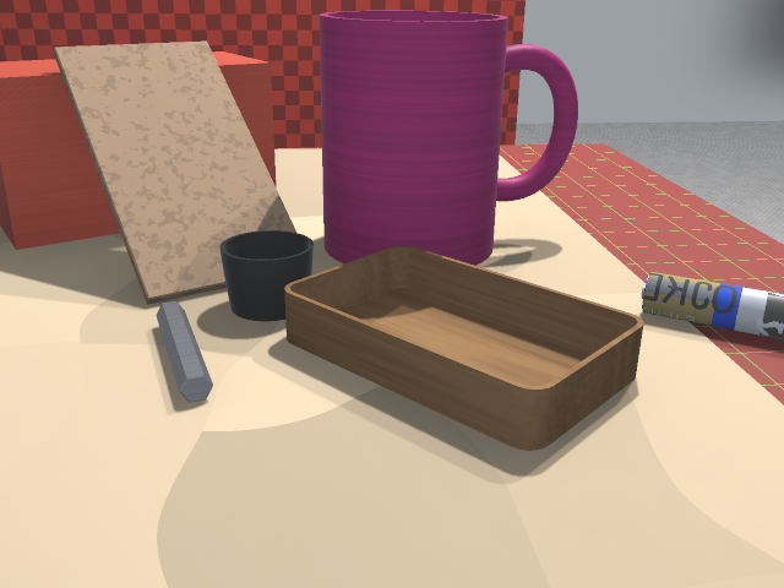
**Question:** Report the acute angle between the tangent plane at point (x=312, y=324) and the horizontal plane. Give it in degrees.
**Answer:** Approx. 90°

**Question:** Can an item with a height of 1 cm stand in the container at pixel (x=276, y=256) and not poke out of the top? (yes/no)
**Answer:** Yes

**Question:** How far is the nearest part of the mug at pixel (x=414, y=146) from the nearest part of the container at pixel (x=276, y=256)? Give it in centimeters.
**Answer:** Approx. 3 cm

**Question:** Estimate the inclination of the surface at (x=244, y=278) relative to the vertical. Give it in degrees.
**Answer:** Approx. 5°

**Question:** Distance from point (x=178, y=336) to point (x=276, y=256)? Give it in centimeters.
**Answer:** Approx. 6 cm

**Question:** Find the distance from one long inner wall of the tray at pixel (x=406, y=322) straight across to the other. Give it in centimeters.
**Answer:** Approx. 6 cm

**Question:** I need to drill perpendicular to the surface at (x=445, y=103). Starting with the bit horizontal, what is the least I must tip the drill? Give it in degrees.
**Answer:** Approx. 0°

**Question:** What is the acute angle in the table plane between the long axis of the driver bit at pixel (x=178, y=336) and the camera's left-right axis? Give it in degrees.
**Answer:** Approx. 68°

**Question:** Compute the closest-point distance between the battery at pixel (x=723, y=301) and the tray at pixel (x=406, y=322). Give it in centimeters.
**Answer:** Approx. 4 cm

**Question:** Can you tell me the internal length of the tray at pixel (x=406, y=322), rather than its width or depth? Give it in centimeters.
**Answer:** Approx. 9 cm

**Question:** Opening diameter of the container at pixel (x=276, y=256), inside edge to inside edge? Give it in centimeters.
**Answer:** Approx. 3 cm

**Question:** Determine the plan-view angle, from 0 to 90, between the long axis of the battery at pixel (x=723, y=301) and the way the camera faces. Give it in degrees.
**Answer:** Approx. 63°

